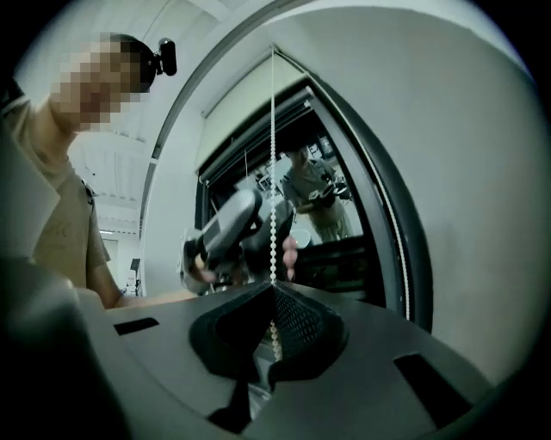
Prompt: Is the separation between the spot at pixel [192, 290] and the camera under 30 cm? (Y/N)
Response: Y.

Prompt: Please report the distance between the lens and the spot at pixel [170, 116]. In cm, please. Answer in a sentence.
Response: Looking through the camera, the spot at pixel [170, 116] is about 87.5 cm away.

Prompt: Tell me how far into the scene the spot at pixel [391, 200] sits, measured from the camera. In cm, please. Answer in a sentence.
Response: From the viewpoint of this photo, the spot at pixel [391, 200] is 18.0 cm away.

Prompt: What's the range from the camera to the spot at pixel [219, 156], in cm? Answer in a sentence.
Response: The depth of the spot at pixel [219, 156] is 60.3 cm.

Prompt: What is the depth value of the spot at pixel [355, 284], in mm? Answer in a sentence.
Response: The spot at pixel [355, 284] is at a depth of 573 mm.

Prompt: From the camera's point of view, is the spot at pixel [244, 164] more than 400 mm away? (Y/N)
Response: Y.

